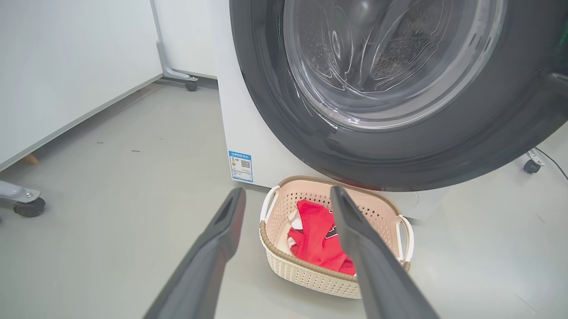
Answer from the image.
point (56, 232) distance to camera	41 cm
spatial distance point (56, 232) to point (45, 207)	8 cm
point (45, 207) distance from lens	44 cm
